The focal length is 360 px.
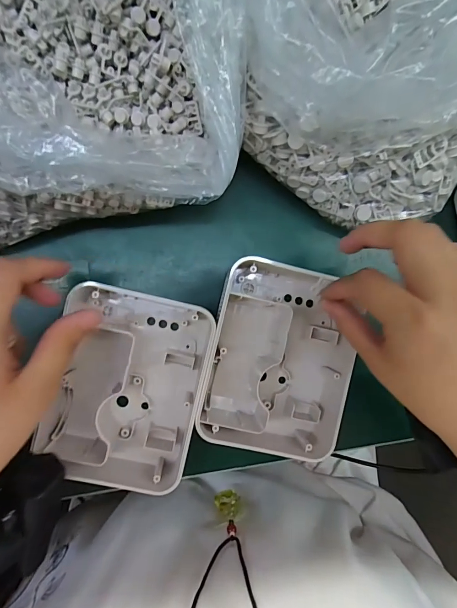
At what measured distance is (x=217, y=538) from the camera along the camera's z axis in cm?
21.3

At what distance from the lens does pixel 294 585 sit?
170mm

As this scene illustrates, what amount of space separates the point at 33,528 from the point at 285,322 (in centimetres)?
20.8

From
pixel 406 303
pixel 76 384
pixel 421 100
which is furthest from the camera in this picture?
pixel 76 384

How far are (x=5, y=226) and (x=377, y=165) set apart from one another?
244mm

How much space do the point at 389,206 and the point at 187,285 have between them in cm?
15.9

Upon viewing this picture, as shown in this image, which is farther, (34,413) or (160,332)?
(160,332)

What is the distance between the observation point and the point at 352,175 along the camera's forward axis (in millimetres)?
242

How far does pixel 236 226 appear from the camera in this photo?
0.280 meters

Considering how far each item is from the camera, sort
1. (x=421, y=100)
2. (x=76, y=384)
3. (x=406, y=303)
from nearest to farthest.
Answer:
(x=406, y=303) → (x=421, y=100) → (x=76, y=384)

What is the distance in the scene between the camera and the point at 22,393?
0.172m

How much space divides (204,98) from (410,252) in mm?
134

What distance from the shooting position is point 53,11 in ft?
0.639

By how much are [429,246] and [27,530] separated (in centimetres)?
26.3

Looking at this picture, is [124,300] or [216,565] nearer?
[216,565]

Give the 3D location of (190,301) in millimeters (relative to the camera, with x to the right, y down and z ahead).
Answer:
(-30, -2, 283)

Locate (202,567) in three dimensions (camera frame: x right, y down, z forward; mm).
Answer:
(-14, 140, 190)

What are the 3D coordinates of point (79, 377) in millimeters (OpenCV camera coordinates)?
(-109, 54, 261)

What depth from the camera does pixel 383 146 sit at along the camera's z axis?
21.8 cm

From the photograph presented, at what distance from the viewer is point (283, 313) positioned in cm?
28.2

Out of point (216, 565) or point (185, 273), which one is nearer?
point (216, 565)

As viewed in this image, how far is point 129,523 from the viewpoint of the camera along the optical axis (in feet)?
0.764

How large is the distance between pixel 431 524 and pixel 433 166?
337mm
